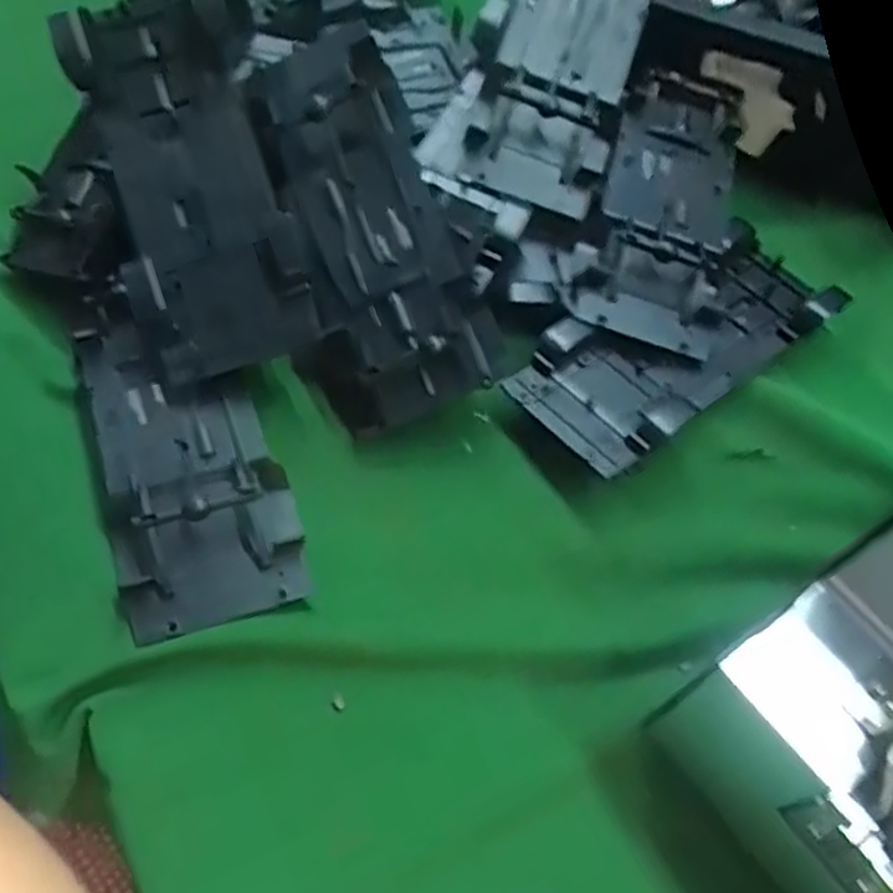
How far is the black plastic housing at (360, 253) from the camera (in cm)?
36.8
